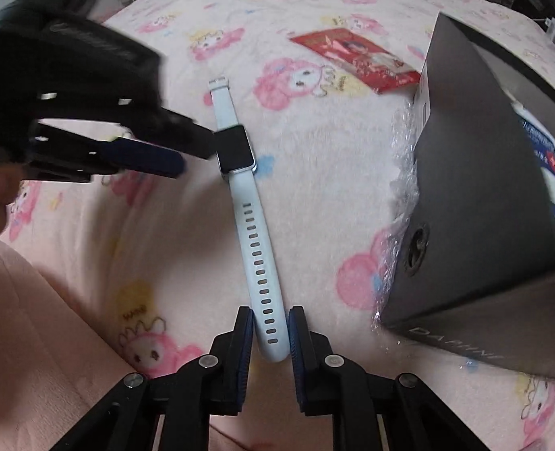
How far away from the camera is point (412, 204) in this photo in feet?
0.429

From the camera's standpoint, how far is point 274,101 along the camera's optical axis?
18.2 cm

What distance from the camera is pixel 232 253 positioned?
14.0 centimetres

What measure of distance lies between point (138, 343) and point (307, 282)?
0.368 feet

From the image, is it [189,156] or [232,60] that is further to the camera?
[232,60]

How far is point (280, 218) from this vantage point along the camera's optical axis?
0.142 meters

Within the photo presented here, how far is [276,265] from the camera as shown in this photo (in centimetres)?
13.2

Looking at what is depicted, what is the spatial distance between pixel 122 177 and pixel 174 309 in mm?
118

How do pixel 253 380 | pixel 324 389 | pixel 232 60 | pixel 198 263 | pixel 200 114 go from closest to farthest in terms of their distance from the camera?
1. pixel 324 389
2. pixel 253 380
3. pixel 198 263
4. pixel 200 114
5. pixel 232 60

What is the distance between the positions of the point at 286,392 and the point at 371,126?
0.182 meters

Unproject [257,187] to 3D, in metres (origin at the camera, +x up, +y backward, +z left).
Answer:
(0.024, -0.152, 0.012)

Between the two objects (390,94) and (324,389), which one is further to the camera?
(390,94)

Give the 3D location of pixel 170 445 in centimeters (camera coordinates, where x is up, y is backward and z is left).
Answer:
(-5.0, -3.6, 2.5)

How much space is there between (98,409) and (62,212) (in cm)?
20.0

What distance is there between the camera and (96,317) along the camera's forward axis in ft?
0.434

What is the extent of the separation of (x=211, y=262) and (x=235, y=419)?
0.310 feet

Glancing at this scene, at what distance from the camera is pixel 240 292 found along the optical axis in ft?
0.431

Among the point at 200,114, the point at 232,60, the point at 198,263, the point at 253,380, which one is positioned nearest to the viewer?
the point at 253,380

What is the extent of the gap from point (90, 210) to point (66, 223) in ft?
0.104

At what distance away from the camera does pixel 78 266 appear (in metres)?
0.147

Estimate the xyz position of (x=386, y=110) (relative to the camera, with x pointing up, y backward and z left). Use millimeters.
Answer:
(95, -173, -88)

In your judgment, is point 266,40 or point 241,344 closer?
point 241,344

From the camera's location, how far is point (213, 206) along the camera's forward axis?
15.2cm
